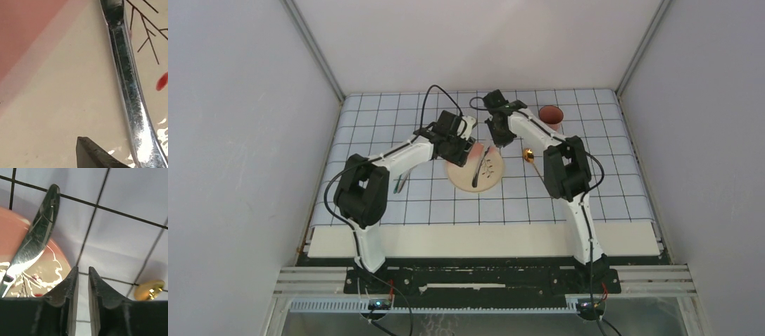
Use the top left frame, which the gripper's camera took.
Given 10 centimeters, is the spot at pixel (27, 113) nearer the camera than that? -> No.
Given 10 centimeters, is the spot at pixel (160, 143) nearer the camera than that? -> No.
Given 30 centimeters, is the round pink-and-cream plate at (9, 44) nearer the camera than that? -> Yes.
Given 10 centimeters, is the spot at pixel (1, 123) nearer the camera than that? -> No.
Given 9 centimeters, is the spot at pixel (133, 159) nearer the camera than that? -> No.
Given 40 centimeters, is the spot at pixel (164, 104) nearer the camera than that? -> Yes.
